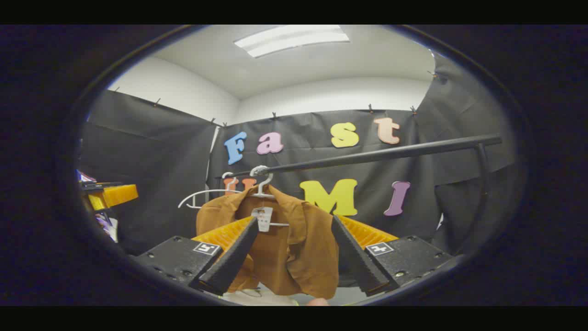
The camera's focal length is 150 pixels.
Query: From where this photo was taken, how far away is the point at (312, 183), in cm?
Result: 93.6
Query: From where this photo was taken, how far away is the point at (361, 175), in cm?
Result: 84.8
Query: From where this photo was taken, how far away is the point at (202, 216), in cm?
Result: 31.5
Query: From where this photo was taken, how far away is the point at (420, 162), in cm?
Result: 79.1
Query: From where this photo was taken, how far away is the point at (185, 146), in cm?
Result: 92.5
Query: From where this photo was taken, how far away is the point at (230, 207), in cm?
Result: 31.4
